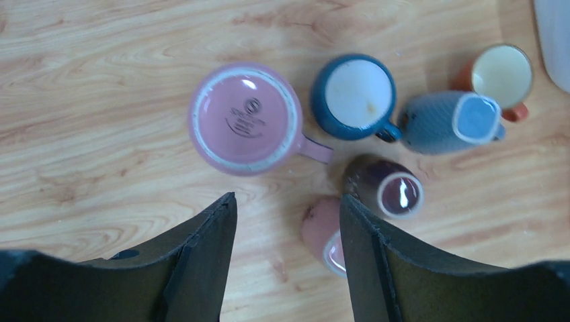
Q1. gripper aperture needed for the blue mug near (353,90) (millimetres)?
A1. Around 79mm, I'd say.

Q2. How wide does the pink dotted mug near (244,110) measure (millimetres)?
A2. Maybe 82mm.

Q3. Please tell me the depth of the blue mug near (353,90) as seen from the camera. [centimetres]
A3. It's 26.8cm away.

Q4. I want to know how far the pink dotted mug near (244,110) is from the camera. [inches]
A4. The pink dotted mug near (244,110) sits about 8.5in away.

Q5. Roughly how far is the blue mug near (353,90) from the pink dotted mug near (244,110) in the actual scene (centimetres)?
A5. I'd say 11.0cm.

